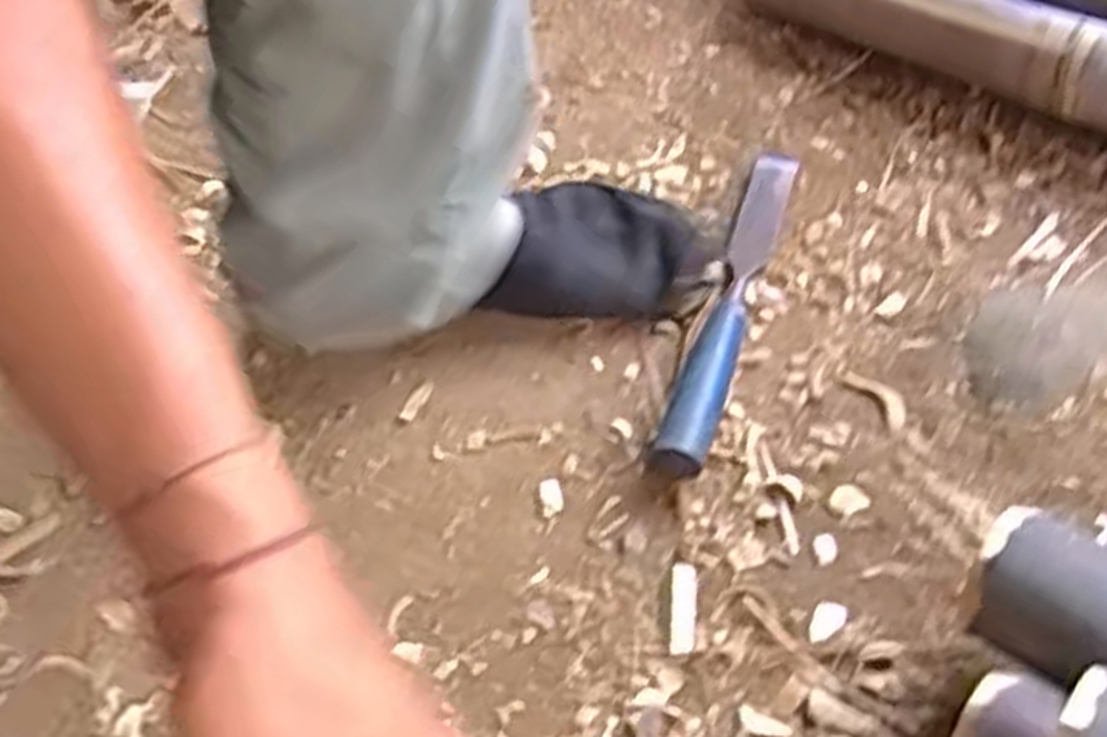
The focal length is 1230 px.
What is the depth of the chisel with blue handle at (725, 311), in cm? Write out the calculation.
Endpoints: (785, 157), (668, 477)
Actual size ≈ 18.0 cm
Size in the image = sqrt((785 - 668)^2 + (477 - 157)^2) = 341 px
Distance from the camera = focal length * actual size / size in the image = 1230 * 18.0 / 341 = 64.9 cm
